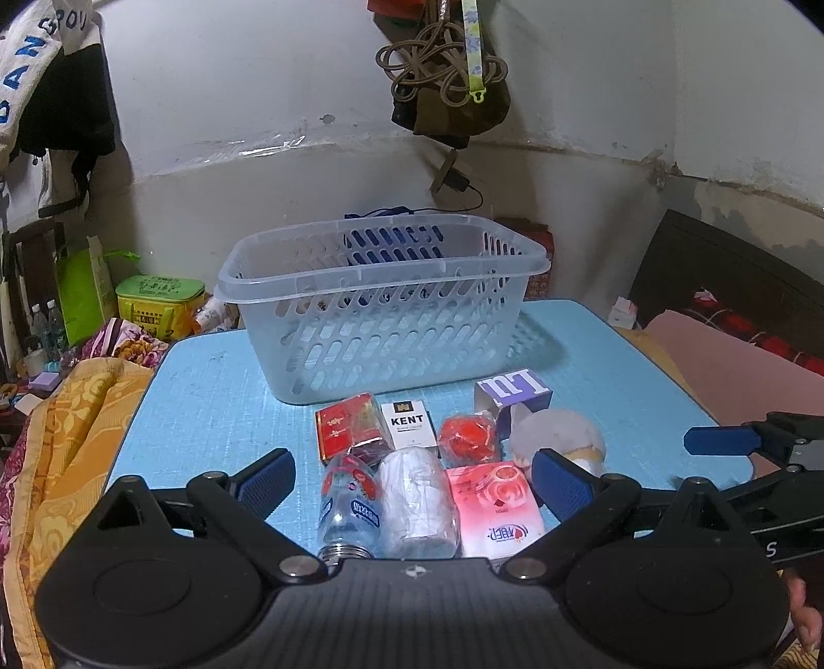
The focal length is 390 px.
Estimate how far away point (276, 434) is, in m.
0.310
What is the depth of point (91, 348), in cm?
72.8
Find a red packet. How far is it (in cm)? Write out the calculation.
Pixel: (346, 423)
Edge pixels: (318, 443), (382, 425)
Size in pixels = √((382 - 318)² + (443 - 425)²) = 66 px
Physical size ≈ 4.9 cm
Distance = focal length × physical size / size in pixels = 390 × 4.9 / 66 = 29.0 cm
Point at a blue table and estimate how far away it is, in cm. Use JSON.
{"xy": [206, 401], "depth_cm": 34.3}
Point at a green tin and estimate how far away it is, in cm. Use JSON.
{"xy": [160, 303], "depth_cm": 89.1}
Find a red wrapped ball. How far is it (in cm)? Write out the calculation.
Pixel: (467, 436)
Edge pixels: (438, 445), (496, 435)
Size in pixels = √((496 - 438)² + (445 - 435)²) = 59 px
Physical size ≈ 4.2 cm
Distance = focal length × physical size / size in pixels = 390 × 4.2 / 59 = 27.8 cm
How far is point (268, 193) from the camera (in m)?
0.951
